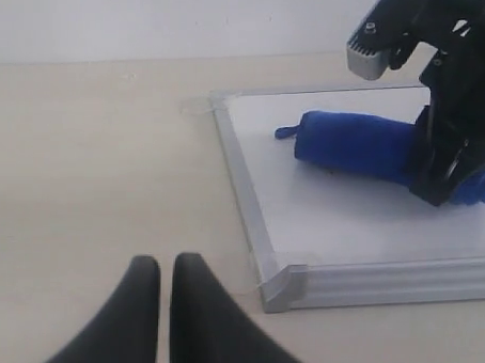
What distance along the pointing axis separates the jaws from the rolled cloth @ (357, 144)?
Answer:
Roughly 0.304 m ahead of the tips.
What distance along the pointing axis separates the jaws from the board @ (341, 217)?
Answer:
Roughly 0.263 m ahead of the tips.
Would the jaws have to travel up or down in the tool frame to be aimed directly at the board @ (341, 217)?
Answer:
The gripper should go down.
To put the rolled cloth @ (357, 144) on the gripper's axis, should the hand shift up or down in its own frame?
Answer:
Move down.
